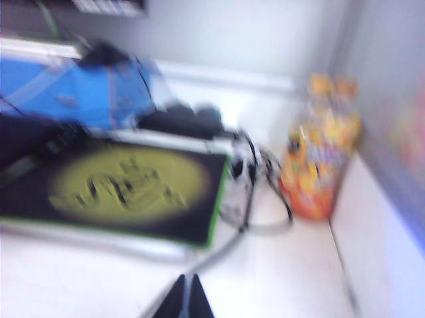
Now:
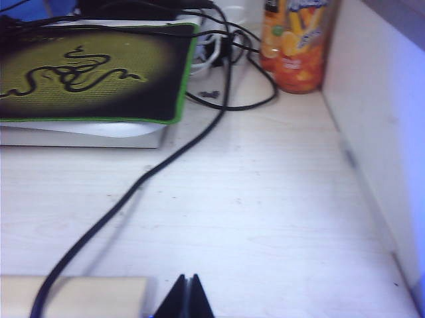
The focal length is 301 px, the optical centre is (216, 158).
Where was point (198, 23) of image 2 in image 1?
[230, 148]
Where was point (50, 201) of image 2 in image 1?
[88, 300]
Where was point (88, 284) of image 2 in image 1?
out of view
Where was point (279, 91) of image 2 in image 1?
[293, 216]
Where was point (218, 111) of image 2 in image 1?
[239, 230]
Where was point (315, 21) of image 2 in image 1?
[328, 170]
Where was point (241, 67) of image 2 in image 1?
[261, 187]
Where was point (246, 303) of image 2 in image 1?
out of view
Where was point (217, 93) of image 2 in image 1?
[238, 209]
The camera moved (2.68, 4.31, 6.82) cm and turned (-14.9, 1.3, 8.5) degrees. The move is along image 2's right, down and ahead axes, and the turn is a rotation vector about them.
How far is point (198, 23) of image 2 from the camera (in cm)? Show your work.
In image 1: (230, 148)
Lens distortion: small
With the camera's turn undone = (230, 148) rotated by (14.9, -1.3, -8.5) degrees = (216, 66)
Parallax in y = 66 − 23 = 43 px
Pixels from centre = 66 − 158 = -92 px
Depth = (focal length × move down − pixels from centre × move ahead) / parallax = (301 × 4.31 − (-92) × 6.82) / 43 = (1297.31 − (-627.44)) / 43 = 1924.75 / 43 = 44.8 cm
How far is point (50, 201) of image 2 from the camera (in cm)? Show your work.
In image 1: (88, 300)
Lens distortion: small
With the camera's turn undone = (88, 300) rotated by (14.9, -1.3, -8.5) degrees = (107, 230)
Parallax in x = 107 − 50 = 57 px
Pixels from centre = 107 − 216 = -109 px
Depth = (focal length × move right − pixels from centre × move ahead) / parallax = (301 × 2.68 − (-109) × 6.82) / 57 = (806.68 − (-743.38)) / 57 = 1550.06 / 57 = 27.2 cm
